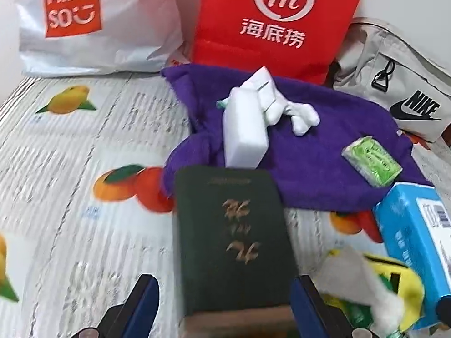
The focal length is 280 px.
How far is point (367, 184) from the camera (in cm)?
32.8
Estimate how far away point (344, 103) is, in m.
0.410
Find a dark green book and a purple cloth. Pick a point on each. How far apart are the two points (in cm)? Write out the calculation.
Dark green book: pixel (235, 262), depth ≈ 16.9 cm
Purple cloth: pixel (311, 174), depth ≈ 31.5 cm
Difference across the image ≈ 12.0 cm
Depth difference = 31.5 - 16.9 = 14.6 cm
Total distance = √(difference across the image² + depth difference²) = √(12.0² + 14.6²) = 18.9 cm
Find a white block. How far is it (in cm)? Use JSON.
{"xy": [243, 122], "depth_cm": 25.6}
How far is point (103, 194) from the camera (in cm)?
24.5
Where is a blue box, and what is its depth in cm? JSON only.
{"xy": [415, 224], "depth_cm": 23.8}
